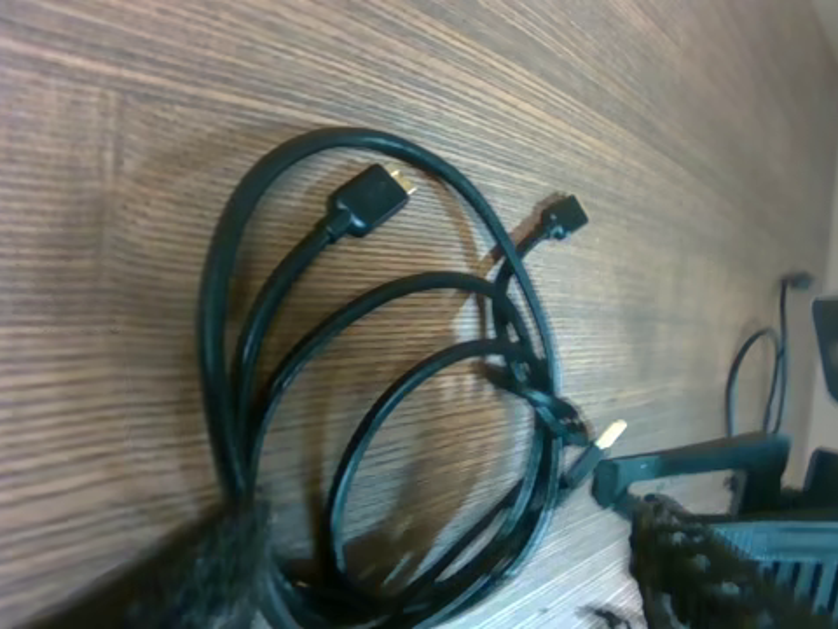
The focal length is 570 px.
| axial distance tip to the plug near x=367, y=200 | 94 millimetres. |
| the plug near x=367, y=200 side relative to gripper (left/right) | Left. |
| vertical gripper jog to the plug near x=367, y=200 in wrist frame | Up by 29 millimetres. |
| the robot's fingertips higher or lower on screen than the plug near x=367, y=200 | Lower. |
